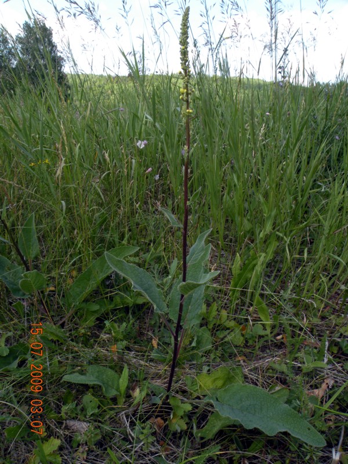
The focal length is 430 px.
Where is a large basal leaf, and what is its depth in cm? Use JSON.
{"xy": [264, 413], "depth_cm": 71.9}
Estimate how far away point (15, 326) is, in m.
0.95
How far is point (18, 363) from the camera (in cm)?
89.4
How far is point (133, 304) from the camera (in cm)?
102.4
